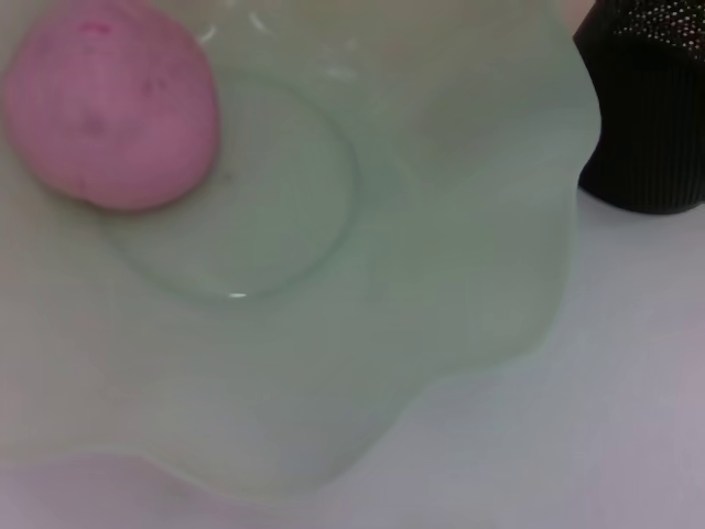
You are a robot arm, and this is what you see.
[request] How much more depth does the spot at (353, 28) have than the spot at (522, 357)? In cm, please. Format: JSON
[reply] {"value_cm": 4.2}
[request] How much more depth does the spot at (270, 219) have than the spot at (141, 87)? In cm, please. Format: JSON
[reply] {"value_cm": 3.5}
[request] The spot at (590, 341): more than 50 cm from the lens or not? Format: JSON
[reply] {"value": false}
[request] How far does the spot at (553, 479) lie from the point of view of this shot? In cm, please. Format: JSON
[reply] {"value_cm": 21.6}
